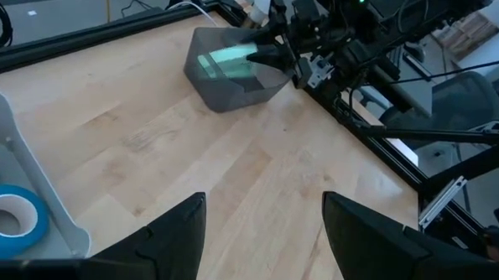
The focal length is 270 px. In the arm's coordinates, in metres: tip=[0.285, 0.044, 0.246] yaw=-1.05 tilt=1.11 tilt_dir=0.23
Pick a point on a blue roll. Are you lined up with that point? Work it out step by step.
Blue roll: at (6, 220)
Going straight down, the gripper lands: below the picture
Gap right in the picture ≈ -0.133 m
Gap up in the picture ≈ 0.061 m
Picture right, in the arm's axes = (cos(yaw), sin(yaw)) = (cos(-1.05), sin(-1.05)) = (0.498, -0.867)
Picture up, in the arm's axes = (-sin(yaw), cos(yaw)) = (0.867, 0.498)
Move = gap right * picture right + gap up * picture up = -0.133 * (0.498, -0.867) + 0.061 * (0.867, 0.498) = (-0.013, 0.146) m
New position = tip + move = (0.285, 0.044) + (-0.013, 0.146) = (0.272, 0.190) m
Distance to move = sqrt((-0.013)^2 + 0.146^2) = 0.147 m
Lined up (within 0.02 m)? 0.147 >= 0.02, so no
